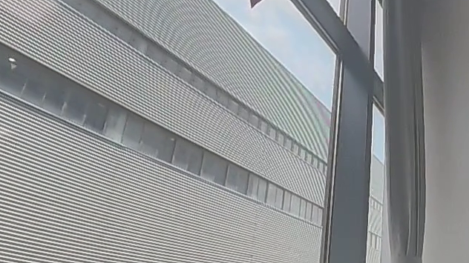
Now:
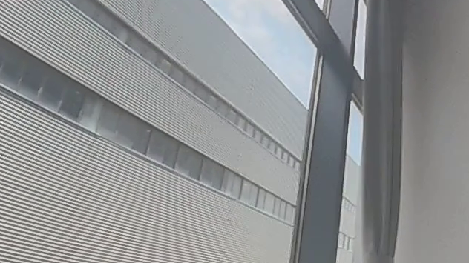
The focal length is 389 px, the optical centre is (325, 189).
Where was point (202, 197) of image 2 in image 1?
[230, 202]
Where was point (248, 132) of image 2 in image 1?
[271, 138]
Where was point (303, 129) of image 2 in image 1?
[327, 131]
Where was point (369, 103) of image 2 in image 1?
[390, 103]
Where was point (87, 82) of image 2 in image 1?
[110, 95]
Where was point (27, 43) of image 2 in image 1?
[52, 62]
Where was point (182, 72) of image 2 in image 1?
[203, 82]
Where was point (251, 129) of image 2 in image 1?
[273, 134]
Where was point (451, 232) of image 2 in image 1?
out of view
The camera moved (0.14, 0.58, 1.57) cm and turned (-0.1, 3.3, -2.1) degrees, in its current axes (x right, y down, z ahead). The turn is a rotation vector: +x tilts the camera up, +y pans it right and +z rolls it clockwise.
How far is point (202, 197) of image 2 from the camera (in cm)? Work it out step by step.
In image 1: (230, 202)
Lens distortion: small
Corrected for the turn = (230, 202) rotated by (0.1, -3.3, 2.1) degrees = (205, 198)
Parallax in x = 205 - 202 = 3 px, too small to triangulate
Depth ≈ 103.1 cm
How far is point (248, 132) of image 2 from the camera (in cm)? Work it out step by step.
In image 1: (271, 138)
Lens distortion: small
Corrected for the turn = (271, 138) rotated by (0.1, -3.3, 2.1) degrees = (250, 134)
Parallax in x = 250 - 248 = 2 px, too small to triangulate
Depth ≈ 122.6 cm
